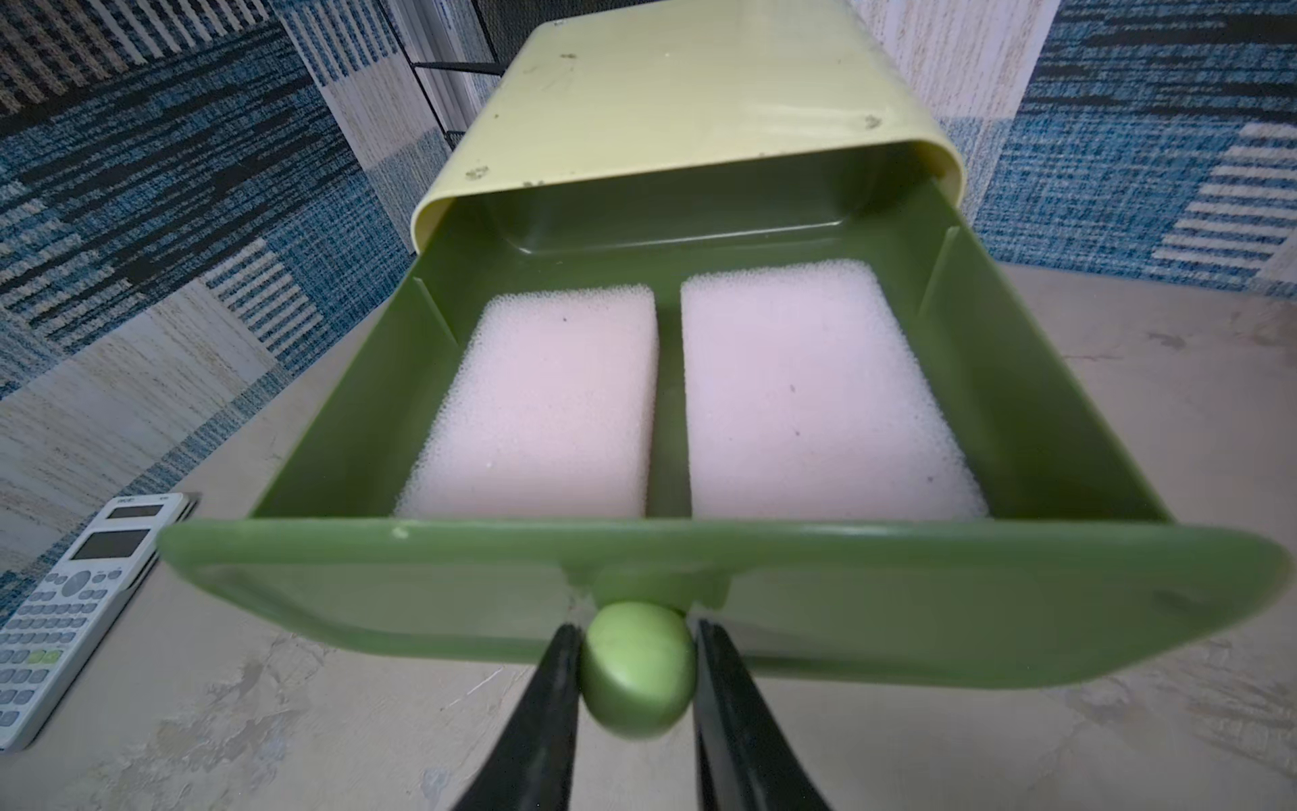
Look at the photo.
Q: What's the distance from my viewpoint to the open drawer near (378, 392)? (in inches) No need to be exact. Return JSON.
A: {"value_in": 6}
Q: what is distance of the knob near (636, 675) to the camera
(in inches) No need to be exact. Return JSON.
A: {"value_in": 3}
Q: Quick one: is the knob near (636, 675) under 2 inches wide? Return JSON.
A: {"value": true}
